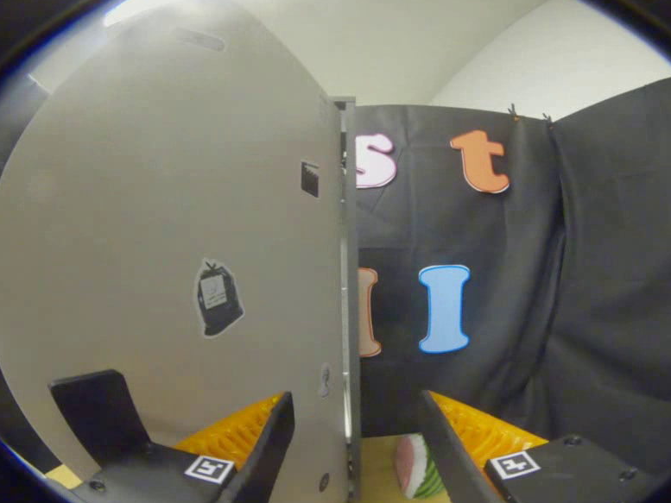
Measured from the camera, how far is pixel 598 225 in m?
0.71

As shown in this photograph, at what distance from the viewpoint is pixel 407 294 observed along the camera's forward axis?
1.00 meters

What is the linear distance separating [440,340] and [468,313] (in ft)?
0.52

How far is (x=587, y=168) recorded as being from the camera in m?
0.75

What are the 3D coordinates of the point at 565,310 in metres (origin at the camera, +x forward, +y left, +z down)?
(0.831, -0.909, 0.239)

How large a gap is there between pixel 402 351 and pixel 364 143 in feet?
3.16

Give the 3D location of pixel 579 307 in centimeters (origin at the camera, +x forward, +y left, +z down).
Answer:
(76.3, -92.3, 21.3)

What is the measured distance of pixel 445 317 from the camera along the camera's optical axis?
963 mm

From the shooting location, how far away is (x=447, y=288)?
0.97m

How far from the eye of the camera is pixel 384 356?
3.264 ft

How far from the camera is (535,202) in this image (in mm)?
917

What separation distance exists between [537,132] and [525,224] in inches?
21.27

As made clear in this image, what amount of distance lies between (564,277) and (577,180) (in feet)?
1.56

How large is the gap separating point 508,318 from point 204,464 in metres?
1.11

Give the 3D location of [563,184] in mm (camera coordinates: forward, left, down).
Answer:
(896, -956, -376)

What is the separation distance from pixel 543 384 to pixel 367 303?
88.5 cm

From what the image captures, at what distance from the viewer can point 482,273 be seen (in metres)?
0.95

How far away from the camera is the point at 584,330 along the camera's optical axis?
70.8cm
